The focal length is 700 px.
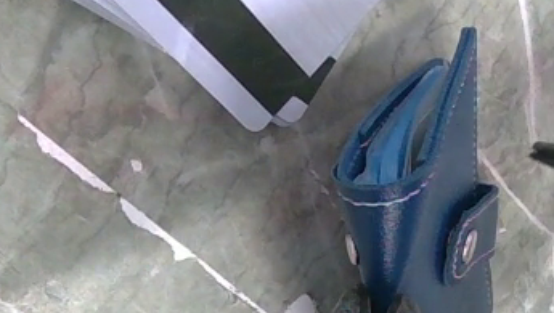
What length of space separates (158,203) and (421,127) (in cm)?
6.6

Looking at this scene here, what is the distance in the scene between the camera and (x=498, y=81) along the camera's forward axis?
0.672ft

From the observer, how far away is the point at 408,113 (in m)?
0.141

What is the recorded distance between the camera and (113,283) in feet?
0.563

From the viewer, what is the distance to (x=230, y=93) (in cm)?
16.1

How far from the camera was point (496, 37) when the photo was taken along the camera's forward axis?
200 millimetres

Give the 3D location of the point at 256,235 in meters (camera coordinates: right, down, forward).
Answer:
(-0.005, 0.021, 0.184)

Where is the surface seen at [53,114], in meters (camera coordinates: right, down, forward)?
(-0.045, -0.008, 0.157)

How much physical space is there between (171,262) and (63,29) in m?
0.058

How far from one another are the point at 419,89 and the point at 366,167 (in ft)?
0.090

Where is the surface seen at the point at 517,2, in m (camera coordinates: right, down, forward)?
(0.071, -0.046, 0.200)

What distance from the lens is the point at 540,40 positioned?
20.7 cm

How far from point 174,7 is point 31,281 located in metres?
0.068

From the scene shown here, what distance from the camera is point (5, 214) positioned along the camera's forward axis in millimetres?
158

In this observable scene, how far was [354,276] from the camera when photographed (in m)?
0.201

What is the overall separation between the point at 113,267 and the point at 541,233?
14.4cm

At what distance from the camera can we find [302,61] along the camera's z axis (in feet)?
0.545

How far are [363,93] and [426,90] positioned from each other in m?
0.039
